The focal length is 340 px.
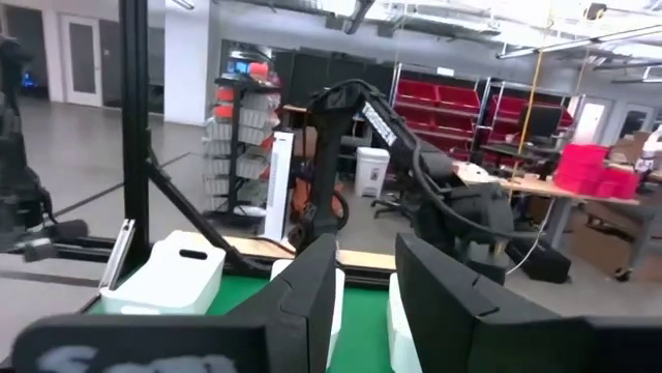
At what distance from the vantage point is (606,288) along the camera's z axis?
2.854 meters

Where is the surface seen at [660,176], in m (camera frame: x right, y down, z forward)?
(2.631, -0.096, 2.653)

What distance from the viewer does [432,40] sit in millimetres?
4726

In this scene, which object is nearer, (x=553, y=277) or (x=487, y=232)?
(x=487, y=232)

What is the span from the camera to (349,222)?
3390 millimetres

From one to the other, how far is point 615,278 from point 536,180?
1.276 m

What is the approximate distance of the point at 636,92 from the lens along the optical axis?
454.1cm

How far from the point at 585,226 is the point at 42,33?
23.472 ft

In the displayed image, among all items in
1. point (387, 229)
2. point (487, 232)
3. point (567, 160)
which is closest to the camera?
point (487, 232)

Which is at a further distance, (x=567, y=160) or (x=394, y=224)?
(x=394, y=224)

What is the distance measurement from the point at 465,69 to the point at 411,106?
1.266 meters

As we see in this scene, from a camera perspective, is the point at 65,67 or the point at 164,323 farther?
the point at 65,67

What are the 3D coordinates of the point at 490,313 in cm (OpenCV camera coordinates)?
(2.8, 2.2, 5.8)

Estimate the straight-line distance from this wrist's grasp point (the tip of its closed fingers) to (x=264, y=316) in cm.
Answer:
5.7

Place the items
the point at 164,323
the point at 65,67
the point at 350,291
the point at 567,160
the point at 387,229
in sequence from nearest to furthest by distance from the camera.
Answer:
the point at 164,323, the point at 350,291, the point at 567,160, the point at 387,229, the point at 65,67

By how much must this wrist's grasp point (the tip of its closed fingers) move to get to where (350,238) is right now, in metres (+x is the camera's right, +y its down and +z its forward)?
(0.150, 0.436, 2.927)

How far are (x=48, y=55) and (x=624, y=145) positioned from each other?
7015 millimetres

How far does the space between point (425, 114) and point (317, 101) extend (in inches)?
153.91

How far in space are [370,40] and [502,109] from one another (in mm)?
2035

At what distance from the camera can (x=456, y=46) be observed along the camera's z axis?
4.720 metres

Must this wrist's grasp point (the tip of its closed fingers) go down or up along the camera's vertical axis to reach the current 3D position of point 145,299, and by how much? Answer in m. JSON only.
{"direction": "down", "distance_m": 0.147}

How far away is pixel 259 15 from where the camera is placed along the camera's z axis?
15.418 ft

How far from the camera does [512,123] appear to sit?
13.946 ft

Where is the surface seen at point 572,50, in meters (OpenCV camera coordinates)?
(3.318, -1.910, 4.564)

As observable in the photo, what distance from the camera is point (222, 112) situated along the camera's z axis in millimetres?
2613

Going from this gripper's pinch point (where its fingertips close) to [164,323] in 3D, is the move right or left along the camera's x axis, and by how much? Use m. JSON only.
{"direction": "left", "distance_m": 0.028}

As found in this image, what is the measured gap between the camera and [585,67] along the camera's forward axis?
14.976ft
